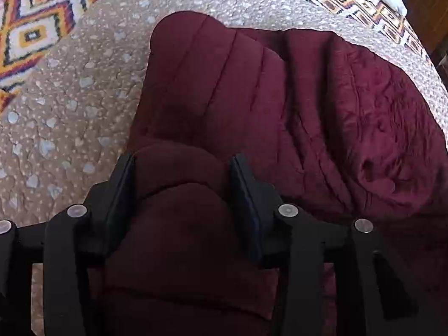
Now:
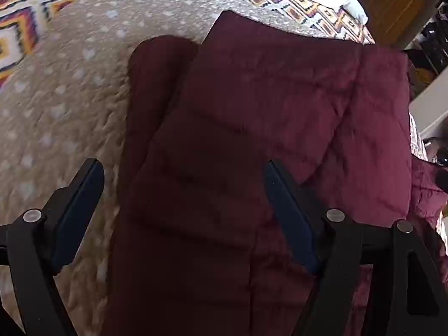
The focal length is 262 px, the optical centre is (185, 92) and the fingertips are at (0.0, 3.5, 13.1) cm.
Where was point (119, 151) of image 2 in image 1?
[133, 117]
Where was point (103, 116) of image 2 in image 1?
[127, 87]
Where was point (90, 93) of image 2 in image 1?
[117, 68]
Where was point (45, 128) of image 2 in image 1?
[71, 96]
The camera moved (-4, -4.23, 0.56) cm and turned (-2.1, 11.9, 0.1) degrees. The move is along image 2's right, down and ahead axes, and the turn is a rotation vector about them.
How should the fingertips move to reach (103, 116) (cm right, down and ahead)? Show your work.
Same point in image 1: (127, 87)
Lens distortion: small
With the camera's turn undone = (127, 87) rotated by (2.1, -11.9, -0.1) degrees = (66, 77)
Parallax in y = 77 - 116 = -39 px
Pixels from centre = 77 - 92 = -15 px
Depth = (focal length * move down - pixels from centre * move ahead) / parallax = (262 * (-4.23) - (-15) * 0.56) / (-39) = (-1108.26 - (-8.4)) / (-39) = -1099.86 / (-39) = 28.2 cm
Right of the camera ~ -9.2 cm
Down from the camera ~ 2.6 cm
From the fingertips = (right, down, depth) - fingertips = (-9.2, 2.6, 28.2) - (0.0, 3.5, 13.1) = (-9.2, -0.9, 15.1) cm
Would closing now pinch that exact spot? no
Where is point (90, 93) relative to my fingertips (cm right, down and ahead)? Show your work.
Same point in image 1: (117, 68)
Lens distortion: small
With the camera's turn undone = (117, 68) rotated by (2.1, -11.9, -0.1) degrees = (54, 56)
Parallax in y = 56 - 93 = -37 px
Pixels from centre = 56 - 92 = -36 px
Depth = (focal length * move down - pixels from centre * move ahead) / parallax = (262 * (-4.23) - (-36) * 0.56) / (-37) = (-1108.26 - (-20.16)) / (-37) = -1088.1 / (-37) = 29.4 cm
Right of the camera ~ -11.2 cm
Down from the camera ~ 0.1 cm
From the fingertips = (right, down, depth) - fingertips = (-11.2, 0.1, 29.4) - (0.0, 3.5, 13.1) = (-11.2, -3.4, 16.3) cm
Would closing now pinch that exact spot? no
